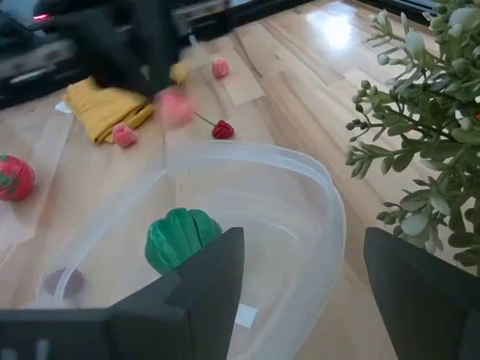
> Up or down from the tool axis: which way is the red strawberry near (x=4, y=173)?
Down.
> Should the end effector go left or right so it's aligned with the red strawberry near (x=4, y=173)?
Left.
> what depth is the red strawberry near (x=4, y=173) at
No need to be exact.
0.33 m.
